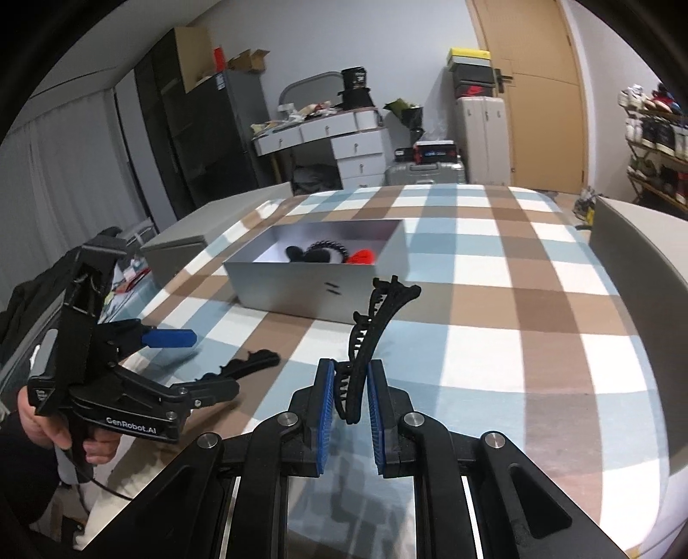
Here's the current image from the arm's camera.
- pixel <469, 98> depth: 1.11 m
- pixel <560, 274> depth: 0.23 m
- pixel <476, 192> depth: 0.49 m
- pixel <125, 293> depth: 0.72 m
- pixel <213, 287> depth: 0.37 m
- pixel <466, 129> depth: 1.23 m
